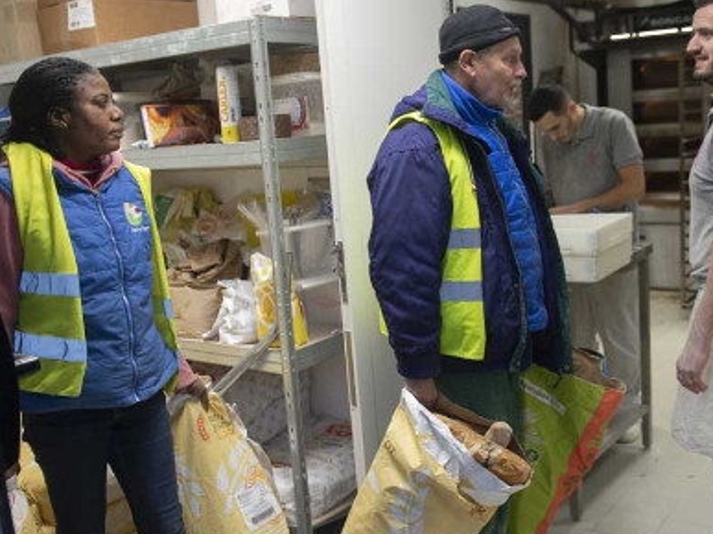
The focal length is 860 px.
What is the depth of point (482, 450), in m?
1.917
